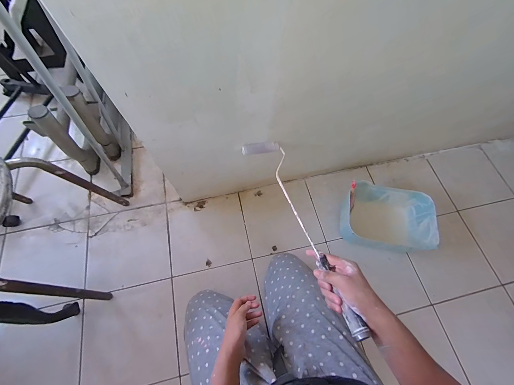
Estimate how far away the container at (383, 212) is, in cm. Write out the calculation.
Edge pixels: (340, 209), (438, 229)
True span ≈ 37.7 cm
Span in the image = √((438 − 340)² + (229 − 209)²) = 100 px
Focal length ≈ 230 px
Depth = focal length × true span ÷ span in the image = 230 × 37.7 ÷ 100 = 86.7 cm
